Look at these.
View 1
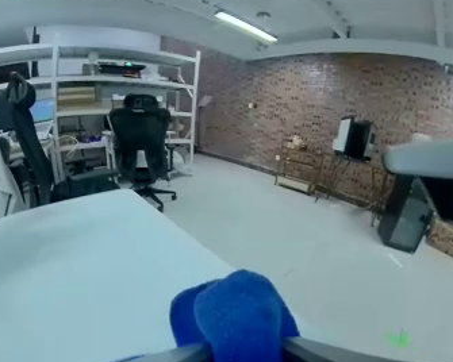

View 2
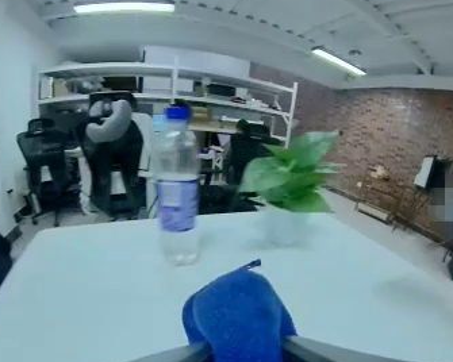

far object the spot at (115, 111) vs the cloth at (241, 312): the spot at (115, 111)
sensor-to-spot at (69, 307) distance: 19.9 cm
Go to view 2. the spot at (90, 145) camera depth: 128.4 cm
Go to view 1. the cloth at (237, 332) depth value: 7.0 cm
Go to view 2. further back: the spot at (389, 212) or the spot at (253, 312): the spot at (389, 212)
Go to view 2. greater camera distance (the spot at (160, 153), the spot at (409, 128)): the spot at (409, 128)
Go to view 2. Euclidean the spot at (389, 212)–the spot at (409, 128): 160.9 cm
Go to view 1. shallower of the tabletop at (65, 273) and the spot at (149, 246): the tabletop at (65, 273)
